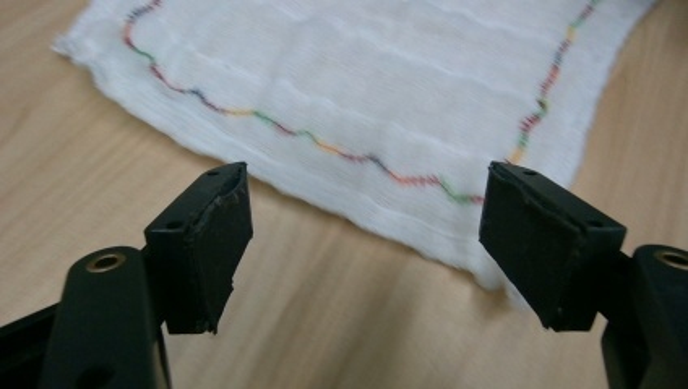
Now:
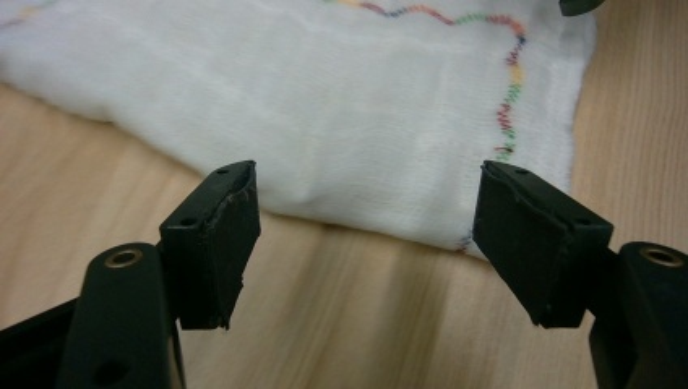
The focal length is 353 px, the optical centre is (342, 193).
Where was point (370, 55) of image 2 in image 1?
[529, 44]
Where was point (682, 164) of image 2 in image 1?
out of view
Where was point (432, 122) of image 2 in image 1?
[583, 102]
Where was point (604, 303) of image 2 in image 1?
on the gripper
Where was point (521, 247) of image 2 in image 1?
on the gripper
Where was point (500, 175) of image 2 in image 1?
on the gripper
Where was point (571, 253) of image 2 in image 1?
on the gripper
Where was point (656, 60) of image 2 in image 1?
out of view
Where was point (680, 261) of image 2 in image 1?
on the gripper
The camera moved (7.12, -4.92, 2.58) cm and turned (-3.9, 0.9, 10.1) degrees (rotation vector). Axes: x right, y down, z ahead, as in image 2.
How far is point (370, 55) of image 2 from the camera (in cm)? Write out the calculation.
In image 1: (529, 44)
Lens distortion: small
Without the rotation = (529, 44) rotated by (3.9, -0.9, -10.1) degrees = (497, -15)
Disparity in x = 497 - 370 = 127 px
Pixels from centre = 497 - 342 = 155 px
Depth = (focal length * move right - pixels from centre * move ahead) / disparity = (353 * 7.12 - 155 * 2.58) / 127 = (2513.36 - 399.9) / 127 = 2113.46 / 127 = 16.6 cm
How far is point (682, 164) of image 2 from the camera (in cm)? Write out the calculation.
In image 1: out of view, so can't triangulate
Depth by eye ~ 14.3 cm
